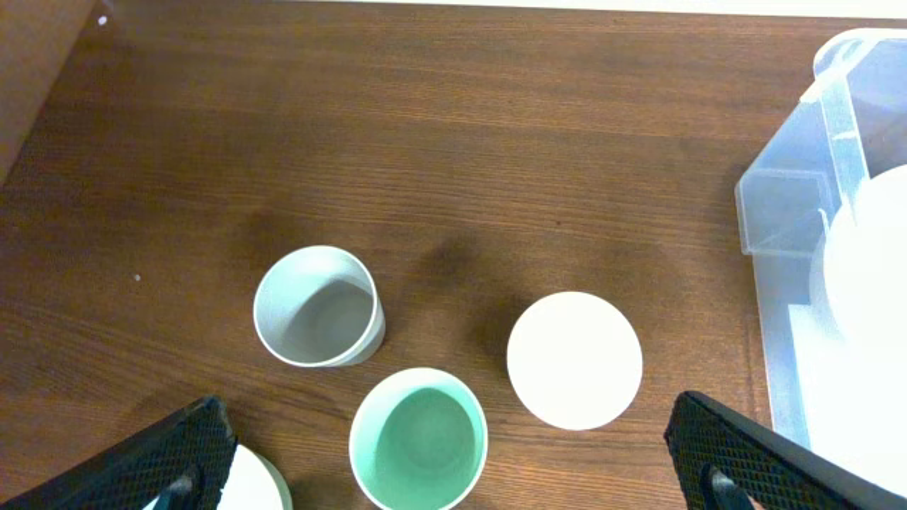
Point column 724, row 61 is 0 centimeters above the work surface.
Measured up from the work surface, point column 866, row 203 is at 14 centimeters.
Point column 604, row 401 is 9 centimeters above the work surface.
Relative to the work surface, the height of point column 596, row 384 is 9 centimeters.
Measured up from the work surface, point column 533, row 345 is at 9 centimeters.
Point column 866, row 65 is 13 centimeters above the work surface.
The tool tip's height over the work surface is 26 centimeters.
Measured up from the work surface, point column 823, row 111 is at 13 centimeters.
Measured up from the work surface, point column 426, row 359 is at 0 centimeters.
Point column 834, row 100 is 14 centimeters above the work surface.
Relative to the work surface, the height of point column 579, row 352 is 9 centimeters.
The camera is 36 centimeters above the work surface.
